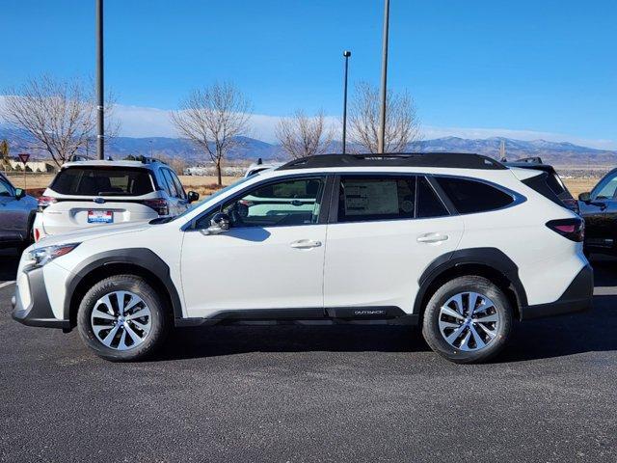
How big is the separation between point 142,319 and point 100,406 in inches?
41.0

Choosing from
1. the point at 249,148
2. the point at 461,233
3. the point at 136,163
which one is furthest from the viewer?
the point at 249,148

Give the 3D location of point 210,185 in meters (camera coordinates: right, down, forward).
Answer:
(-6.54, -3.06, 39.78)

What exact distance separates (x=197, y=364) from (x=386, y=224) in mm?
2024

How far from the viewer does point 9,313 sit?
22.6ft

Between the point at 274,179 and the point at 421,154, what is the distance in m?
1.43

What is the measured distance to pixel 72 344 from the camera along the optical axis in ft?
18.5

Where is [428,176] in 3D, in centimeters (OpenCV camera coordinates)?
(106, -49, 528)

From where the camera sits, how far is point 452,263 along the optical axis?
16.5 ft

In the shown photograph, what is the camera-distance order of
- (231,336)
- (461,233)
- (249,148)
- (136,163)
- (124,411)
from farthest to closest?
1. (249,148)
2. (136,163)
3. (231,336)
4. (461,233)
5. (124,411)

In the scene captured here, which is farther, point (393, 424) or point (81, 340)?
point (81, 340)

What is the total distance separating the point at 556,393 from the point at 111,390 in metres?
3.37

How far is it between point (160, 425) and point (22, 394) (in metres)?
1.24

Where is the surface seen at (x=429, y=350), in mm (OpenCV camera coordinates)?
(1131, 1113, 5566)

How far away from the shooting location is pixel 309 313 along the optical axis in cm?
509

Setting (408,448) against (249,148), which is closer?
(408,448)

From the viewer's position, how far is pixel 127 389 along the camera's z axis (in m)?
4.53

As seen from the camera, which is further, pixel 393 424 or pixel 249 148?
pixel 249 148

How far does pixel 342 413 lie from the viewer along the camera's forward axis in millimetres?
4105

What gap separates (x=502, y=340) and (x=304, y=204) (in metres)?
2.08

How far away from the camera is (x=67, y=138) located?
26891 millimetres

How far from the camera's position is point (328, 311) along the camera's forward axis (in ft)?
16.7

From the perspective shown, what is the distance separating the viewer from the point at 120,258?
5000 millimetres
